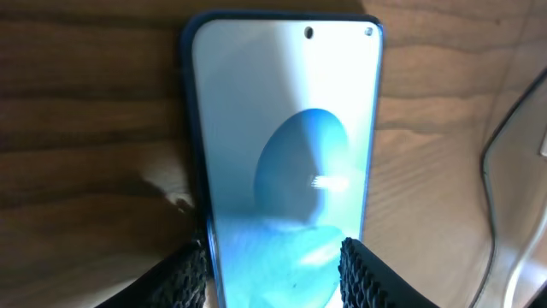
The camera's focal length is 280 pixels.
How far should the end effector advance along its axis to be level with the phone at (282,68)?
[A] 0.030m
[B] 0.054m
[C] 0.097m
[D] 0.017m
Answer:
[D] 0.017m
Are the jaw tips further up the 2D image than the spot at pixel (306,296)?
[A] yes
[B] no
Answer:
[A] yes
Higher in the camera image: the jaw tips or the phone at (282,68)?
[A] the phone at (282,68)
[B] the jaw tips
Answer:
[A] the phone at (282,68)
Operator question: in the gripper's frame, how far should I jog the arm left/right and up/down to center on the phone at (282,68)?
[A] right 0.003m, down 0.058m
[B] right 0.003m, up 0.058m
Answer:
[B] right 0.003m, up 0.058m
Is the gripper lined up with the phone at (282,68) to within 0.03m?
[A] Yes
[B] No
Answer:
[B] No
